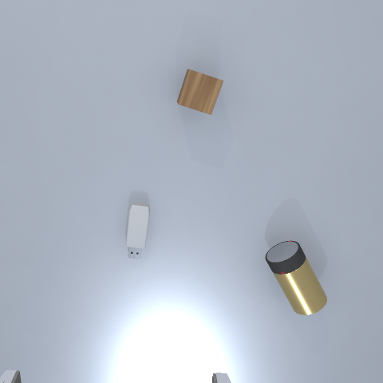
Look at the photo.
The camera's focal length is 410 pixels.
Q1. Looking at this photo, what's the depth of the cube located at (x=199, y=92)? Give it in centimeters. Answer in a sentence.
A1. The cube located at (x=199, y=92) is at a depth of 32.0 centimeters.

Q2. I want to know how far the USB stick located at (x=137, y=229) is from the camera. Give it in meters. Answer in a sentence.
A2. The camera is separated from the USB stick located at (x=137, y=229) by 0.371 meters.

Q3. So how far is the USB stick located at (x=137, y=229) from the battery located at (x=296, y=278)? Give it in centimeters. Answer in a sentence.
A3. The distance from the USB stick located at (x=137, y=229) to the battery located at (x=296, y=278) is 14.7 centimeters.

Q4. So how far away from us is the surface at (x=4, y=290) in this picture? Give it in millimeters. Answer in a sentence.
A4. The z-distance from the camera to the surface at (x=4, y=290) is 389 millimeters.

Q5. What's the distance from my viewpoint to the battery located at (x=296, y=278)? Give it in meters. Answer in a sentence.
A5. Seen from the camera, the battery located at (x=296, y=278) lies at a depth of 0.369 meters.

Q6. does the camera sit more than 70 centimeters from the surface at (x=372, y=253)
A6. No.

